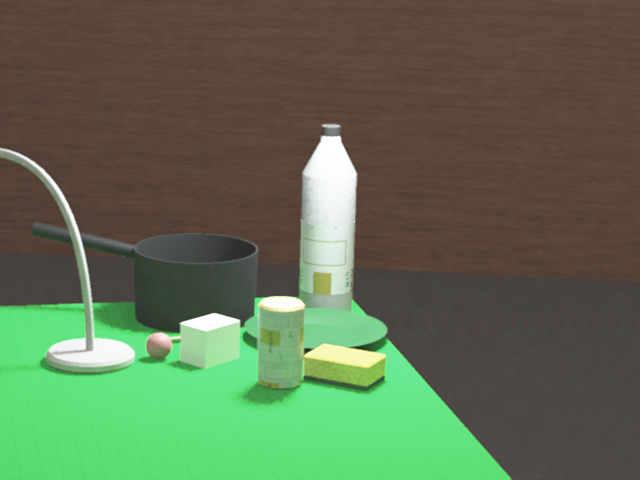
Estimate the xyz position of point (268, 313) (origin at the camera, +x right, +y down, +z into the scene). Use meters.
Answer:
(-0.073, 0.104, 2.529)

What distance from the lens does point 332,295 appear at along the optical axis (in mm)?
2910

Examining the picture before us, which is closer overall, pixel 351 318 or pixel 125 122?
pixel 351 318

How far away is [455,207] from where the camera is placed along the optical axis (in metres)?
6.00

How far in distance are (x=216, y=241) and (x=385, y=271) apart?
10.179 ft

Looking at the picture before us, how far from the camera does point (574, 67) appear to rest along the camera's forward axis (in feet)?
19.25

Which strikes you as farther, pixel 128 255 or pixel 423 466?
pixel 128 255

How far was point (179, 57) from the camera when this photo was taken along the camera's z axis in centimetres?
595.1

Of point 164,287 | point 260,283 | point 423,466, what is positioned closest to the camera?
point 423,466

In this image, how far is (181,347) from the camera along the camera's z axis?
2666mm

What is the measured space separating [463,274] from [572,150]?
55.4 centimetres

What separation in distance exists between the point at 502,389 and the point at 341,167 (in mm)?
2098

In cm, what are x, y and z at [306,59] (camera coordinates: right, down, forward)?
(-4.5, -59.8, 592.2)

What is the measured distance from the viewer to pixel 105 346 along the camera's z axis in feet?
8.77

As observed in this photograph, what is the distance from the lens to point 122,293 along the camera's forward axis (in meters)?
5.68

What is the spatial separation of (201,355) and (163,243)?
364mm

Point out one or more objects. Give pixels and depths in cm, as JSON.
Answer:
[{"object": "block", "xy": [209, 341], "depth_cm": 263.6}, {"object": "bottle", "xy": [328, 225], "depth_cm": 288.1}]

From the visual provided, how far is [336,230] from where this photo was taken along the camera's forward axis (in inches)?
113.57
